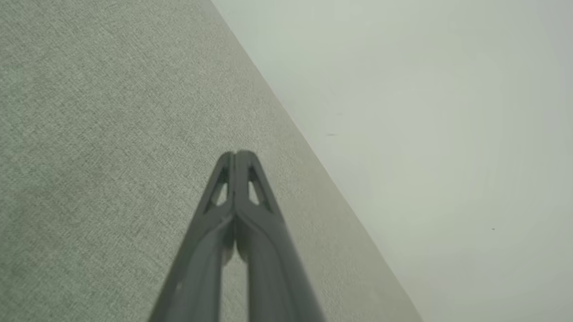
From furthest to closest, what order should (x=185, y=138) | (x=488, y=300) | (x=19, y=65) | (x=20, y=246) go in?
(x=488, y=300) → (x=185, y=138) → (x=19, y=65) → (x=20, y=246)

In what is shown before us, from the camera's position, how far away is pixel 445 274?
879 millimetres

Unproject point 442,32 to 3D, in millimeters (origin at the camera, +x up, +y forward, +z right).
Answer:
(215, 600, 258)

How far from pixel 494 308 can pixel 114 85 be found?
104.6 cm

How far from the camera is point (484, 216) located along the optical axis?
2.578 feet

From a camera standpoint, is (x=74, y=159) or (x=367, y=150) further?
(x=367, y=150)

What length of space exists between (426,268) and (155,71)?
816mm

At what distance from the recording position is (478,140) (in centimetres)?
69.7

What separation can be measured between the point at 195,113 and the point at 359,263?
14.49 inches

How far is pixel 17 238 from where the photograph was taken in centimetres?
13.2

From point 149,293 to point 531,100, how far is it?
2.354 ft

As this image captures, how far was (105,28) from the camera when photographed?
9.24 inches

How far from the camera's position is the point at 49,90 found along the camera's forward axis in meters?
0.169

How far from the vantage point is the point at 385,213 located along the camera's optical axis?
0.792 meters

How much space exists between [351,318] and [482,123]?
0.466 m

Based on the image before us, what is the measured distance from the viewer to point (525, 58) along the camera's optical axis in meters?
0.618

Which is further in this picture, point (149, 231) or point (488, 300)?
point (488, 300)

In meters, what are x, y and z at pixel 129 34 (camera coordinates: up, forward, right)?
(0.105, 0.261, -0.128)

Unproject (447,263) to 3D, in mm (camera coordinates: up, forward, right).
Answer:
(-240, 858, 374)

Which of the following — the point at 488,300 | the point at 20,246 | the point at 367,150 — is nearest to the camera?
the point at 20,246

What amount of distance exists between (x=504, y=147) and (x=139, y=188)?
71.3cm

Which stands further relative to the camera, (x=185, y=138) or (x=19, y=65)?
(x=185, y=138)

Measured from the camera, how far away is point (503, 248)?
2.722 feet
